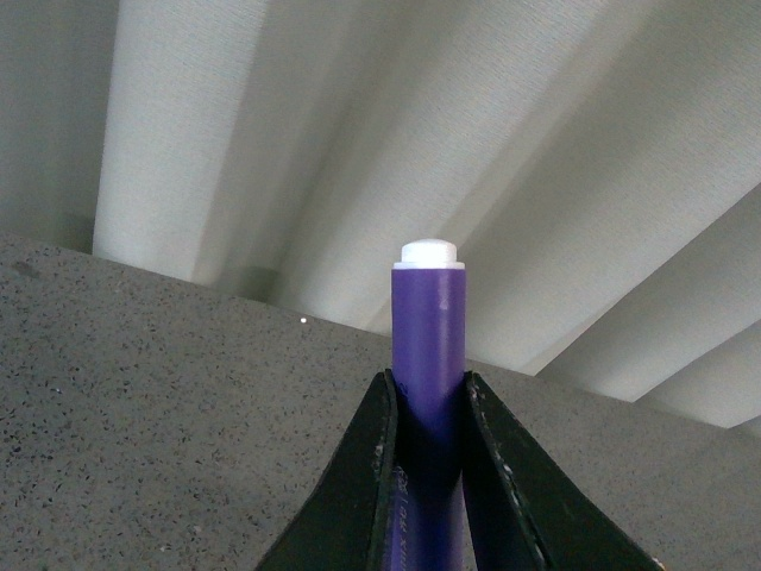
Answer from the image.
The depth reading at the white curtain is 322 millimetres.
